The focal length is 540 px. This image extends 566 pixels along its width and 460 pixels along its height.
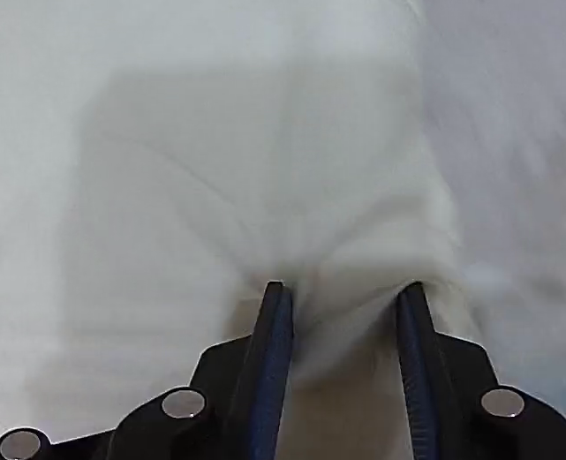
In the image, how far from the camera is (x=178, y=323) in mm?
145

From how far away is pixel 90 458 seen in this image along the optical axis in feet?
0.264

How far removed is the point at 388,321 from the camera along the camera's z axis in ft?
0.414

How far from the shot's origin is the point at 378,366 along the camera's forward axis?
128 mm

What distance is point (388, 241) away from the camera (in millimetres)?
128

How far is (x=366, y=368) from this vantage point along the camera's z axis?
129mm

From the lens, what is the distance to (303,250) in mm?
136

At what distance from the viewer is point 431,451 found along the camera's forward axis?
7.8 centimetres

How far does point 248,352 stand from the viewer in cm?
10.1
